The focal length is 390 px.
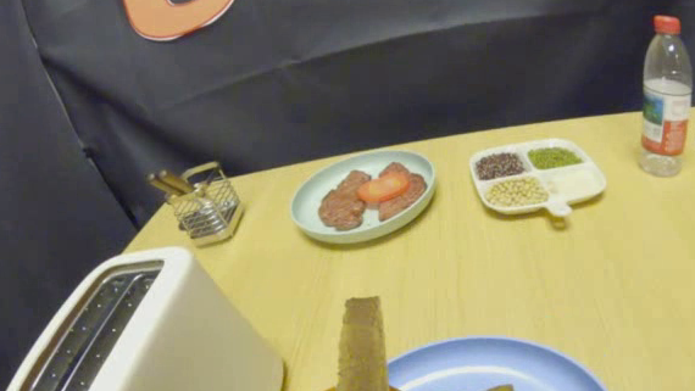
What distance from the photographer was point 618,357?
221 mm

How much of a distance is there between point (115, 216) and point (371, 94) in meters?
0.771

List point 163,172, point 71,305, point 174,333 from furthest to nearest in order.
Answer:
point 163,172
point 71,305
point 174,333

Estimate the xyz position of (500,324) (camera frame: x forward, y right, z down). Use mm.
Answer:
(295, 127, 124)

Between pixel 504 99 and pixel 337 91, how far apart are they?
332mm

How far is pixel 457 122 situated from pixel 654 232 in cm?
49.6

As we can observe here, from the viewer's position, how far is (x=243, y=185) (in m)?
0.727

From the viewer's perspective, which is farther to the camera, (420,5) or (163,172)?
(420,5)

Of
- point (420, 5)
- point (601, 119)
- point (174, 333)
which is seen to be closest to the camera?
point (174, 333)

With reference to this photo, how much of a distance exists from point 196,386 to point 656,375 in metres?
0.320

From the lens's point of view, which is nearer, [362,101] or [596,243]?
[596,243]

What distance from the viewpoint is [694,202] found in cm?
33.1

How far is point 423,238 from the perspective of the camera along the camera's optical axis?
434 millimetres

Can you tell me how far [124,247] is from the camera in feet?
3.161

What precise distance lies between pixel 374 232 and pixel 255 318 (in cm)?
17.2

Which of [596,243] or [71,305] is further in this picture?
[596,243]

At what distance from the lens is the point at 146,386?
158 mm

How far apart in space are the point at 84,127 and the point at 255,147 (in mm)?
495

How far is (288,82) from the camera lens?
76.5 cm

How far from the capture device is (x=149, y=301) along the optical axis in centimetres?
19.8

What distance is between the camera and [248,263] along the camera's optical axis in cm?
48.4

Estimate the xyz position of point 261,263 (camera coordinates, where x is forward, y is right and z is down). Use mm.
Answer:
(475, -108, 96)

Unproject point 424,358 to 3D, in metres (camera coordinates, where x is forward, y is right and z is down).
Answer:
(0.267, 0.056, 0.140)
